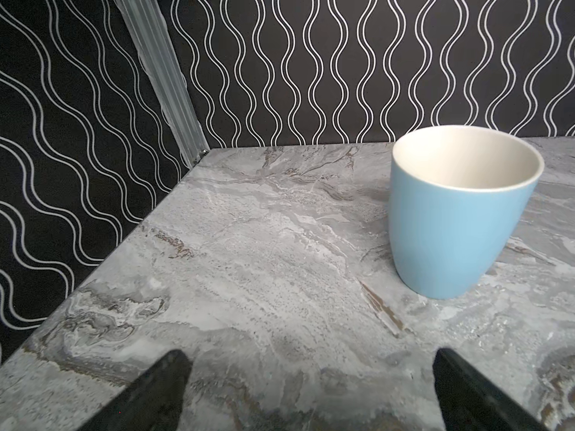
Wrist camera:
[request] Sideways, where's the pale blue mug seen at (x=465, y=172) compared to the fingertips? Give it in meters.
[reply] right 0.120
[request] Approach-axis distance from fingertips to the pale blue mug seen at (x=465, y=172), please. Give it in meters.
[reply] 0.128
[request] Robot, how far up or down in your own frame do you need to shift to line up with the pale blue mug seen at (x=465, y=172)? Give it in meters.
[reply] up 0.027
